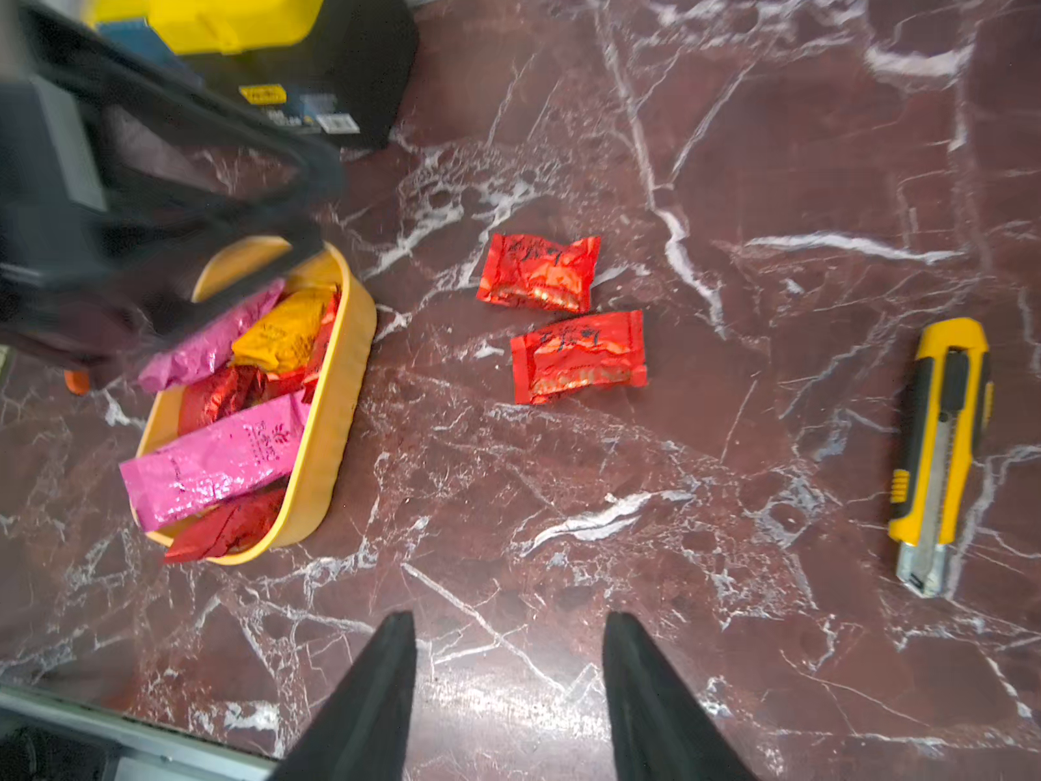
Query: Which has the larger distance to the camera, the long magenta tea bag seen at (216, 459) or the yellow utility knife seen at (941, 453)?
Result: The more distant is the long magenta tea bag.
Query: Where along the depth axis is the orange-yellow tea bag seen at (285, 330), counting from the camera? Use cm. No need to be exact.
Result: About 37 cm.
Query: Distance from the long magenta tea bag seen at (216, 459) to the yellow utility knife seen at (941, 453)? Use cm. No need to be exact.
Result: Approximately 48 cm.
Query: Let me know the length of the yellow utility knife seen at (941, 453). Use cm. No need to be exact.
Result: around 15 cm
